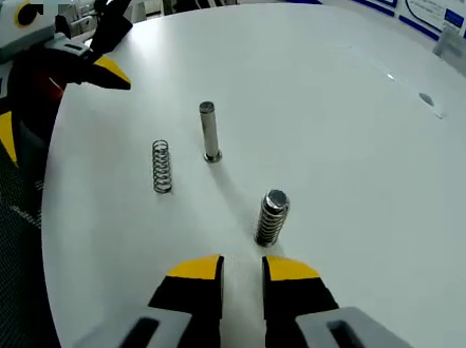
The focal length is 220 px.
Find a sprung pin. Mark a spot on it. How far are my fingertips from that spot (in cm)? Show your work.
Where the fingertips would meet: pixel (250, 252), depth ~ 12.5 cm
Sprung pin: pixel (271, 216), depth ~ 11.4 cm
Forward = object depth - fingertip depth = 11.4 - 12.5 = -1.1 cm
Right of the fingertips ~ 1.0 cm
Down from the fingertips ~ -2.7 cm
Total distance = sqrt(forward**2 + right**2 + down**2) = sqrt((-1.1)**2 + 1.0**2 + (-2.7)**2) = 3.1 cm
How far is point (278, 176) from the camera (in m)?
0.194
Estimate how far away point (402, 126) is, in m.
0.251
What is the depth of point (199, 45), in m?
0.391
